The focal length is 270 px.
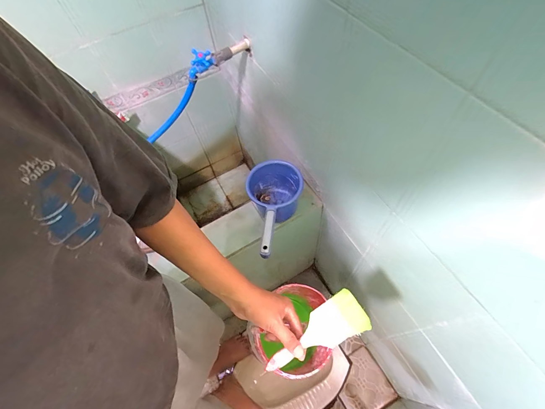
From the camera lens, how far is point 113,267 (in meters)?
0.24

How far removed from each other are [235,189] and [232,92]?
62.1 centimetres

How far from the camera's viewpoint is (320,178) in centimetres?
73.2

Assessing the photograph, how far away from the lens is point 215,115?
1.24 meters

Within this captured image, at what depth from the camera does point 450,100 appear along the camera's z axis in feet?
1.10

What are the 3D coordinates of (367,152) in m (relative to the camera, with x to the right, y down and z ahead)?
(0.202, -0.110, 0.574)

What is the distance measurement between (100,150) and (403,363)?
0.98 m

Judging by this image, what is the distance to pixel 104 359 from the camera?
0.793 ft

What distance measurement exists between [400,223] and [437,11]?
0.34 m

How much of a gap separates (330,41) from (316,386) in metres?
1.19

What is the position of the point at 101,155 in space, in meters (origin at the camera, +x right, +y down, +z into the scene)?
(-0.173, -0.050, 0.274)

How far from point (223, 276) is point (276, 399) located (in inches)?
38.53

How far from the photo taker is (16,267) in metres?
0.17

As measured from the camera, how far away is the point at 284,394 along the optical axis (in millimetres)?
1124

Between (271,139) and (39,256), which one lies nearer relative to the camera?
(39,256)

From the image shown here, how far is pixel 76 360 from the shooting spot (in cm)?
21.2

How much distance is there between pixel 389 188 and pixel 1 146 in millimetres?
515

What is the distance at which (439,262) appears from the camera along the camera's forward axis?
1.458 feet

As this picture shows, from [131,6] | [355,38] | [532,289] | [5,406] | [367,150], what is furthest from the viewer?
[131,6]

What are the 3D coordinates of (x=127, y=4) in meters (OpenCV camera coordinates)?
(-0.470, -0.648, 0.882)

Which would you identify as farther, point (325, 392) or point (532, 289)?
point (325, 392)

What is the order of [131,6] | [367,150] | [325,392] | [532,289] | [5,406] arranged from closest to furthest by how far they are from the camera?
[5,406]
[532,289]
[367,150]
[131,6]
[325,392]

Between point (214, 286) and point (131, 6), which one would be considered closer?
point (214, 286)
